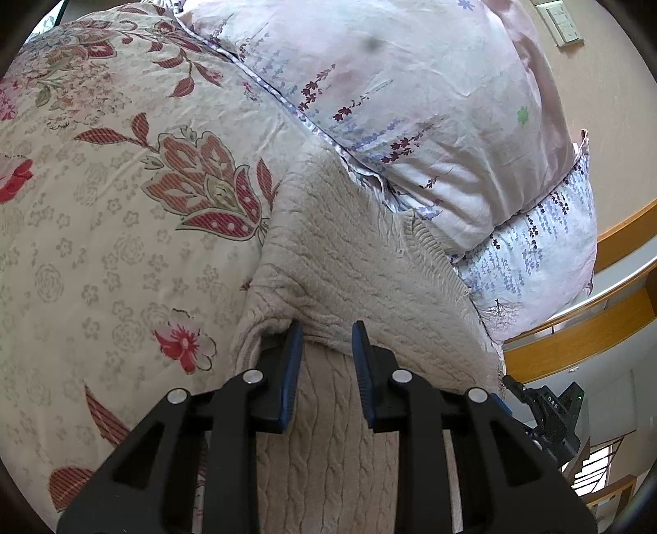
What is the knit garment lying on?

It is lying on the floral bedding, next to the pillows.

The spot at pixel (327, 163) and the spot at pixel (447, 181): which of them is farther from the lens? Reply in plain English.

The spot at pixel (447, 181).

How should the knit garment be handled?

Grip gently, avoid snagging

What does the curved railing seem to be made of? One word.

Wood

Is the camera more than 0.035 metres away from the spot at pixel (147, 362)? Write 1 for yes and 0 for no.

1

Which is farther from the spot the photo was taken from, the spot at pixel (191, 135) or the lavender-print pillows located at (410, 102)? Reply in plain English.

The lavender-print pillows located at (410, 102) is more distant.

